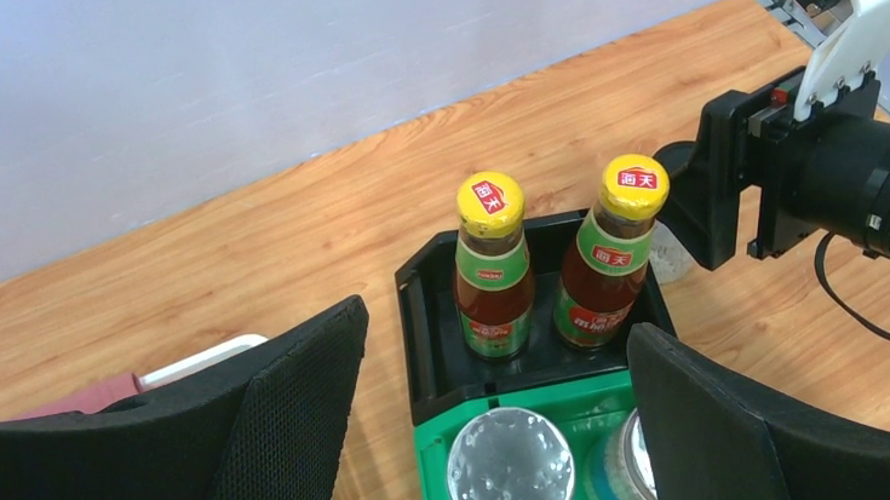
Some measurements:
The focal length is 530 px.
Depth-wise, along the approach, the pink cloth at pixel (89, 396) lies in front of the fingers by 4.9 centimeters.
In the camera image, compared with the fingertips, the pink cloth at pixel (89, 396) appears lower.
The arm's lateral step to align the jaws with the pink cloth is 24.0 centimeters left.
